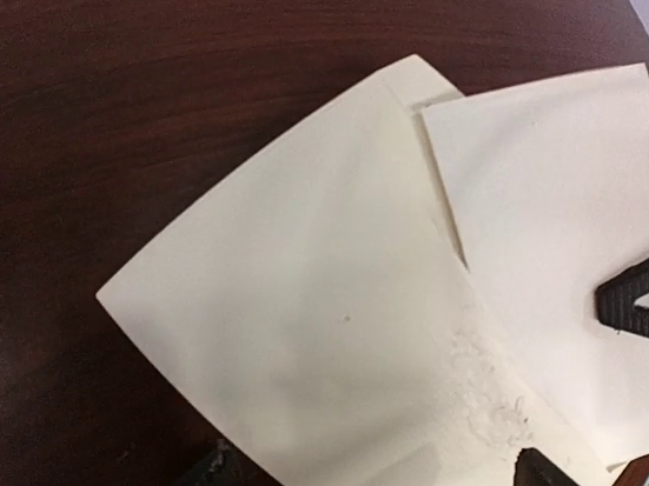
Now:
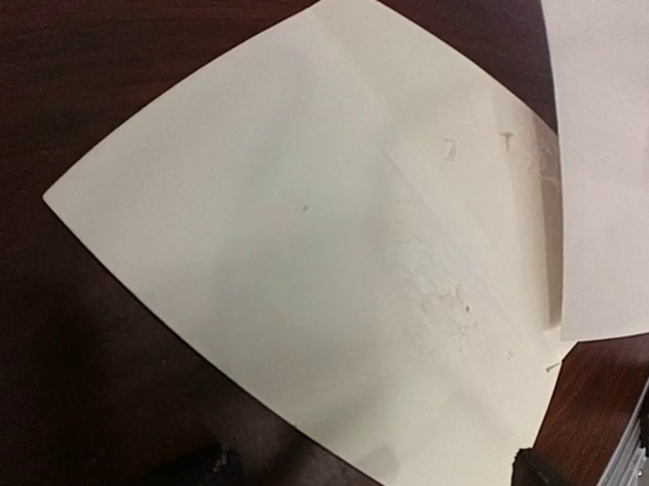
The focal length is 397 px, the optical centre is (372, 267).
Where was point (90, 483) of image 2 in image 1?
[122, 473]
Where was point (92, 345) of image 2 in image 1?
[122, 356]
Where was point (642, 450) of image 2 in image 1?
out of view
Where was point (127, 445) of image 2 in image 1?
[154, 441]
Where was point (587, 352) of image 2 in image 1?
hidden
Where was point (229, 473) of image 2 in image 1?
on the gripper
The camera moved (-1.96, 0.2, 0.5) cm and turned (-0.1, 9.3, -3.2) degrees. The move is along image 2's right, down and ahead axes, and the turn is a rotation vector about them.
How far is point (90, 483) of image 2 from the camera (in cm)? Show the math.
Same point in image 1: (122, 473)
Lens distortion: too large to triangulate
Depth by eye ≈ 7.1 cm
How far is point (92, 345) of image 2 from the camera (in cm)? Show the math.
Same point in image 1: (122, 356)
Lens distortion: too large to triangulate
Depth by eye ≈ 7.8 cm
